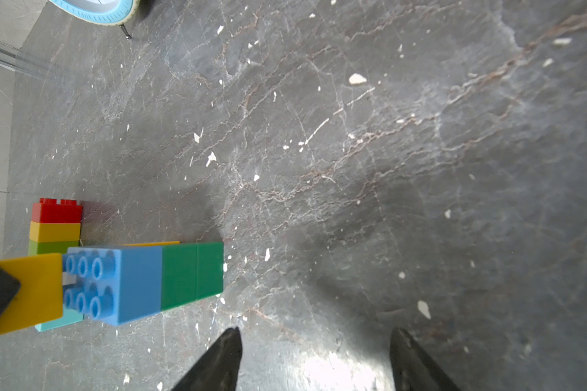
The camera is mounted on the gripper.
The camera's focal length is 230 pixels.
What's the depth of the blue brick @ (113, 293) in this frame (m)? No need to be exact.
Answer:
0.11
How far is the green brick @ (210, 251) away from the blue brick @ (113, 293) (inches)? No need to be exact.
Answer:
2
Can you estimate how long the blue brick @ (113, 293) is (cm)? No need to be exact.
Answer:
5
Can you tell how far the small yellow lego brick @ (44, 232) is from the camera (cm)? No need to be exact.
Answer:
24
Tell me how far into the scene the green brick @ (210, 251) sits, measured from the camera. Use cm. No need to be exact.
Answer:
15
